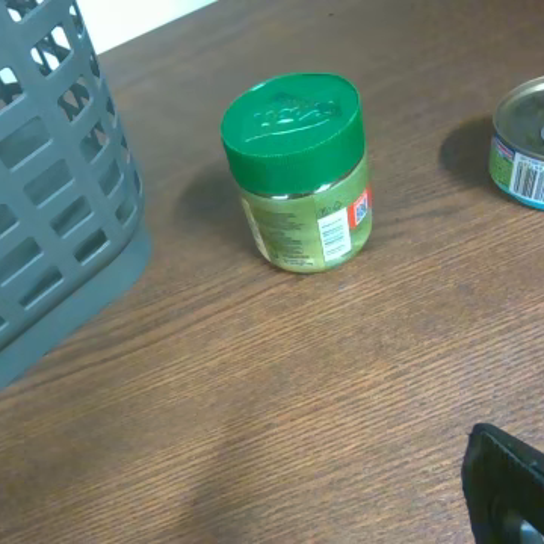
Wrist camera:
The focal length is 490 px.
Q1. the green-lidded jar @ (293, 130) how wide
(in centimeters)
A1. 6.3

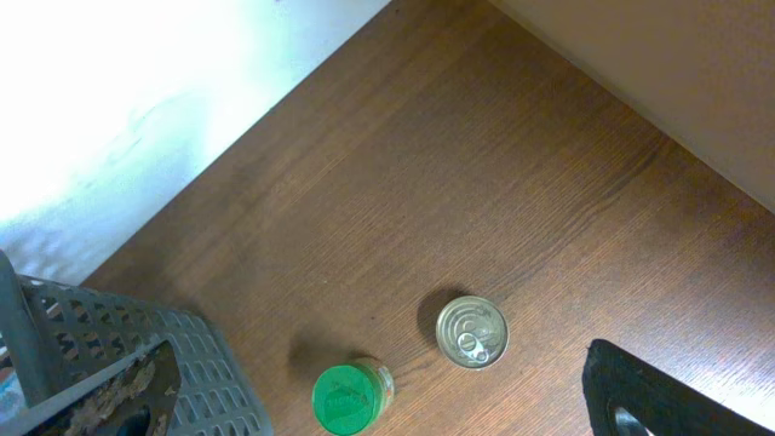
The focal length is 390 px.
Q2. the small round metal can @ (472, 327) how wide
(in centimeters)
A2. 7.4

